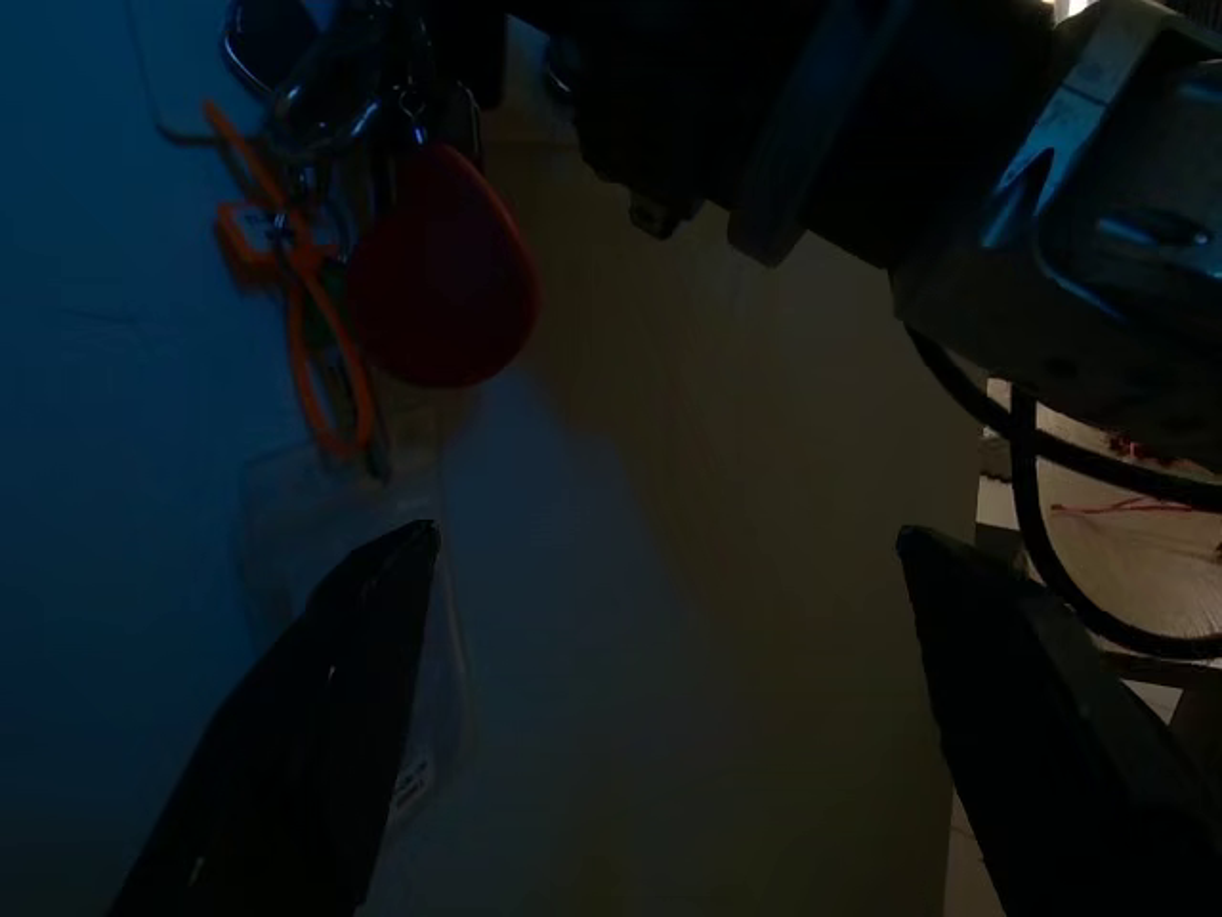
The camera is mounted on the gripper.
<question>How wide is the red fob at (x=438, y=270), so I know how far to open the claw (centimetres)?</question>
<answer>3.6 cm</answer>
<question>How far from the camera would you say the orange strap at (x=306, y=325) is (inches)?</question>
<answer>6.2 in</answer>
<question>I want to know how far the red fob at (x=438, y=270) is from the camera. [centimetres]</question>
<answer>15.1 cm</answer>
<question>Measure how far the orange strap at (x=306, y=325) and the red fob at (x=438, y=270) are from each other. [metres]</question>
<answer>0.031 m</answer>
